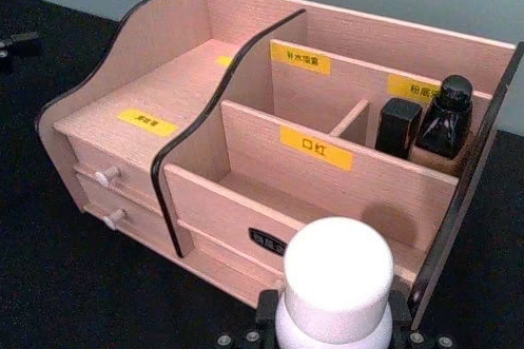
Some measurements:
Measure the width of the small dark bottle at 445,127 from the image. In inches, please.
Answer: 0.9 in
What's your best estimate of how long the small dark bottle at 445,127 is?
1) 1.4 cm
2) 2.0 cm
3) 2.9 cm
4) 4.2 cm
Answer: 4
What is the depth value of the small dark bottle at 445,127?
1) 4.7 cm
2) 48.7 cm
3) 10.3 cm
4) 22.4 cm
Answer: 4
